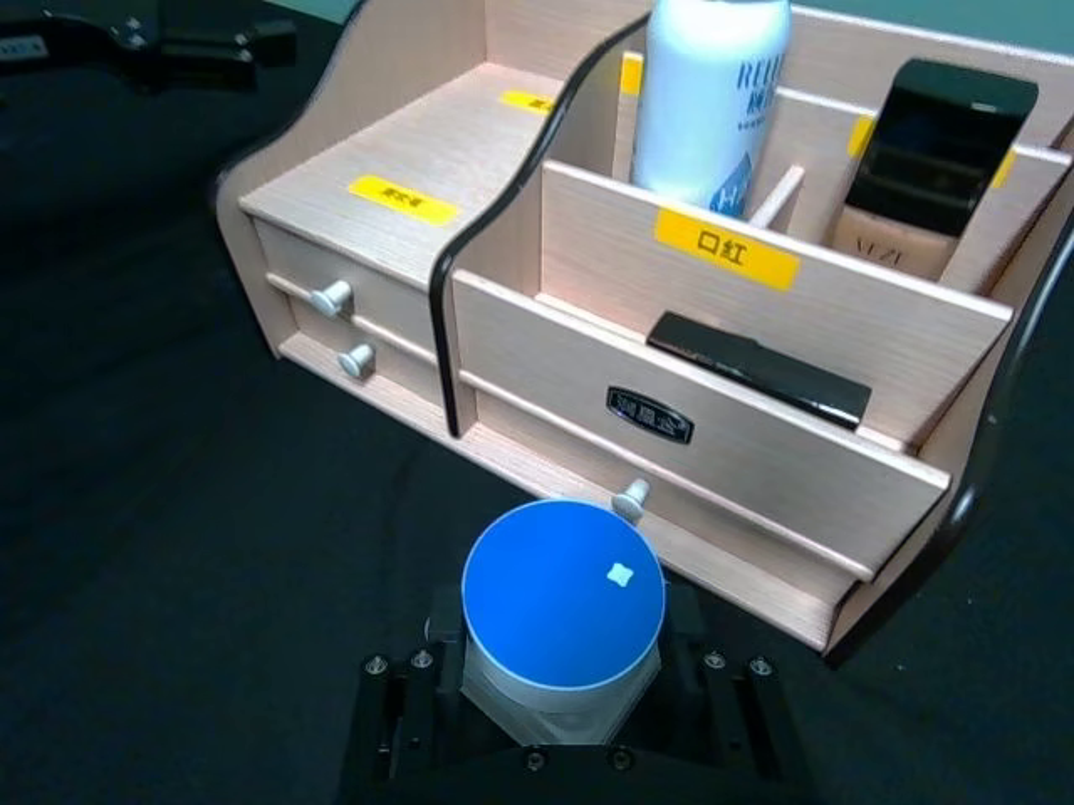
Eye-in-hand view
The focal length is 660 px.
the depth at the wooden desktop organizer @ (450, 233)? 249 mm
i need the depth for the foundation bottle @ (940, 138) 192 mm
